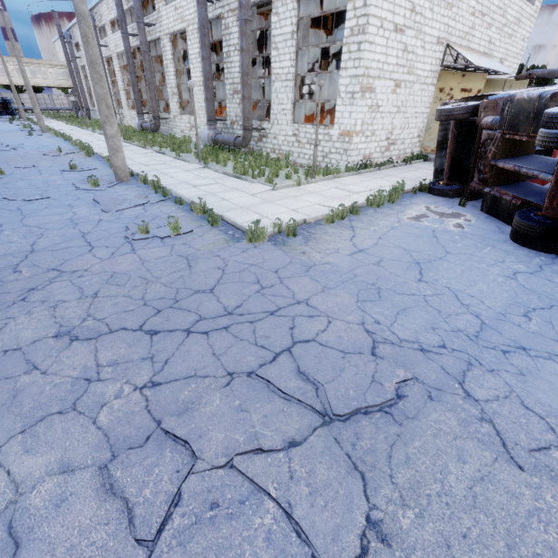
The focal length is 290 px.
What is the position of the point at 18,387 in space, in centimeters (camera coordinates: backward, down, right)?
(-298, 114, -273)

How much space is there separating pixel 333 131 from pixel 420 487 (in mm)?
13699

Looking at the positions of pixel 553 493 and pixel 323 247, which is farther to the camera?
pixel 323 247

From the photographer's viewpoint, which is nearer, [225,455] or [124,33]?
[225,455]

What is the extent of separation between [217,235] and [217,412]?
14.8ft

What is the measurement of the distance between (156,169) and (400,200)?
1040cm

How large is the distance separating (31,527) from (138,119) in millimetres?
32522

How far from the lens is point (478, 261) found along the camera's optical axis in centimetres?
579

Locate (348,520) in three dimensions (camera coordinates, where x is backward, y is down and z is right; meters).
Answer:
(-2.11, 1.76, 0.50)

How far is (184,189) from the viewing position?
1005cm

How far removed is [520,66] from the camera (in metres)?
53.2

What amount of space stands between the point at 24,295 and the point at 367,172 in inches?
512

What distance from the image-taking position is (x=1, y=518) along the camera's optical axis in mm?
2050

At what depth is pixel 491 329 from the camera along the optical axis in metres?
4.00

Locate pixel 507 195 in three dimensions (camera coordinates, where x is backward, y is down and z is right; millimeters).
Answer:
(-7617, -2196, 5997)

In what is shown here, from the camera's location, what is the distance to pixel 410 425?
2729 mm

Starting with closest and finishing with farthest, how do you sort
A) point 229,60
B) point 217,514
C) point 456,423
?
point 217,514
point 456,423
point 229,60

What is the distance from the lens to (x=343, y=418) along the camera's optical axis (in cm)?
280

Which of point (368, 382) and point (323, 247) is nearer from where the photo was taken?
point (368, 382)

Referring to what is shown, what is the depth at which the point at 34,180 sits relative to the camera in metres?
10.7

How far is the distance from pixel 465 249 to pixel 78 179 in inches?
513

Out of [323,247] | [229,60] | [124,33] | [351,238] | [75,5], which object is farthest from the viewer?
[124,33]

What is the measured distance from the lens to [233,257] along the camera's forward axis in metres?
5.66
